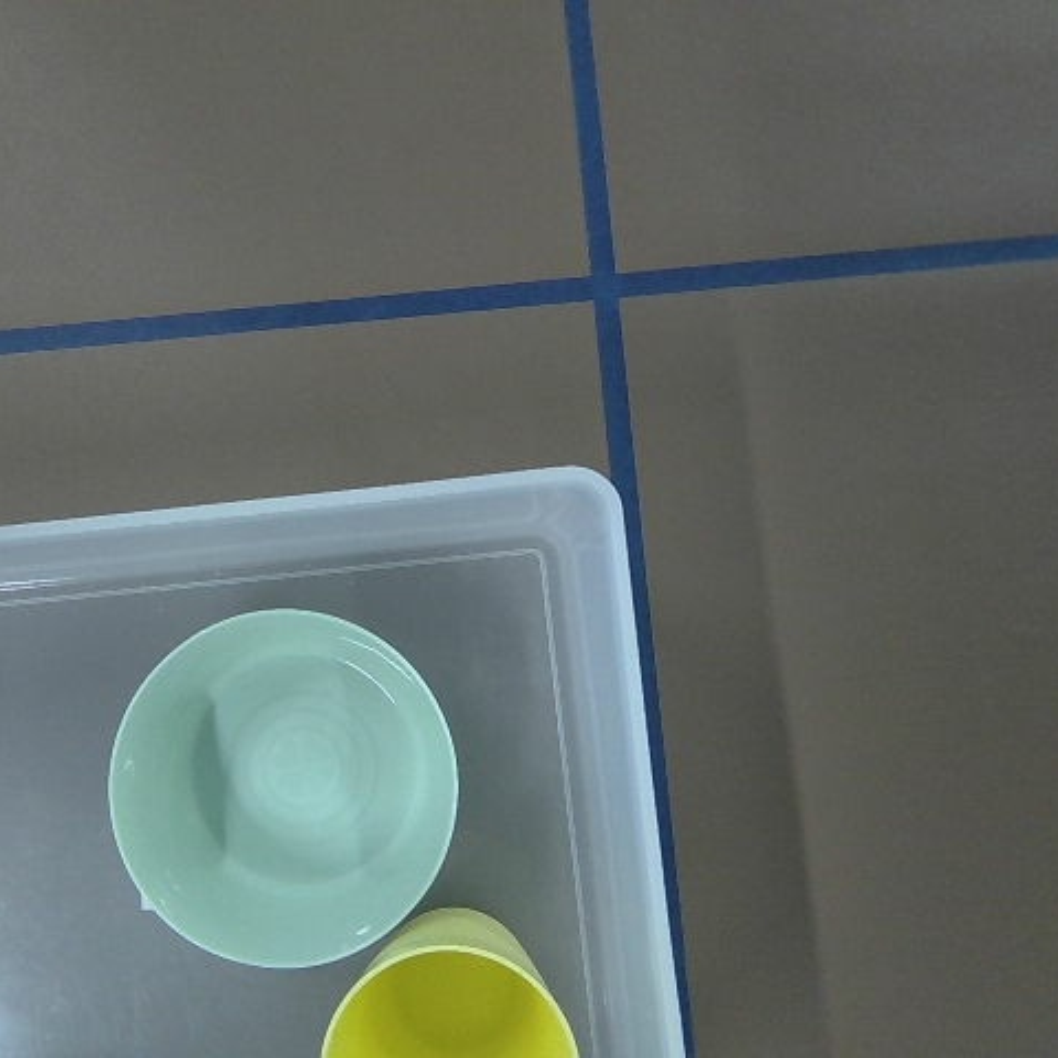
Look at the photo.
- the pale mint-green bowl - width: 4.7 inches.
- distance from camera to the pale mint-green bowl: 15.2 inches.
